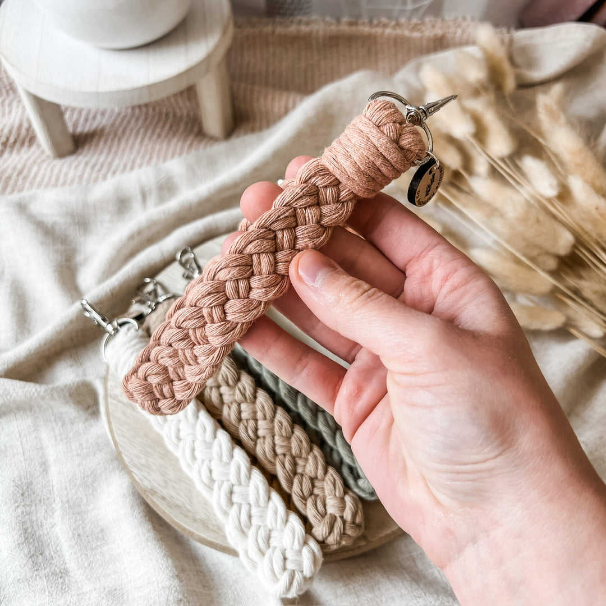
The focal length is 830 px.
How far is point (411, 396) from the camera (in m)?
0.293
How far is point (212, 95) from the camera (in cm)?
45.2
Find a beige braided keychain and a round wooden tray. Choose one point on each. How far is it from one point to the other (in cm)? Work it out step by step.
Beige braided keychain: at (278, 246), depth ~ 31.8 cm
Round wooden tray: at (171, 474), depth ~ 36.2 cm
Gap in the image plane ~ 10.8 cm
Depth gap = 36.2 - 31.8 = 4.4 cm
Distance = sqrt(gap in the image plane**2 + depth gap**2) = sqrt(10.8**2 + 4.4**2) = 11.7 cm
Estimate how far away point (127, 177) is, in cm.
45.5
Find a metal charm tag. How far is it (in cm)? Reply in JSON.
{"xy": [425, 182], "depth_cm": 32.0}
